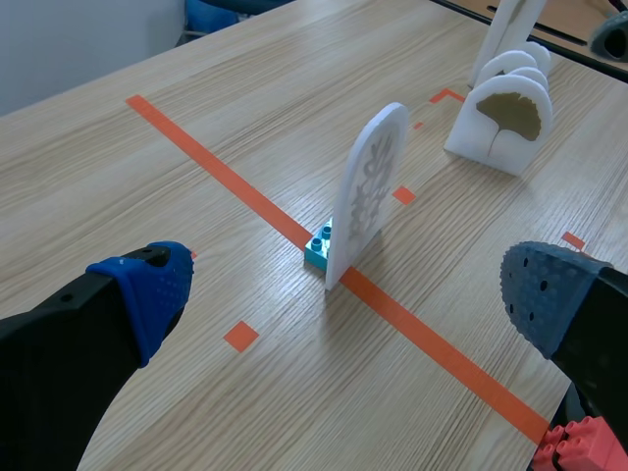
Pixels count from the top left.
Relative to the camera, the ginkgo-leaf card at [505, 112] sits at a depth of fifteen inches.
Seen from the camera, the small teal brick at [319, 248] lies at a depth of thirteen inches.
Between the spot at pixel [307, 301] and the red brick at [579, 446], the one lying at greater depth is the spot at pixel [307, 301].
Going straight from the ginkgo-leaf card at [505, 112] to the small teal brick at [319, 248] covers ten inches.
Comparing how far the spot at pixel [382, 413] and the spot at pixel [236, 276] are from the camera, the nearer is the spot at pixel [382, 413].
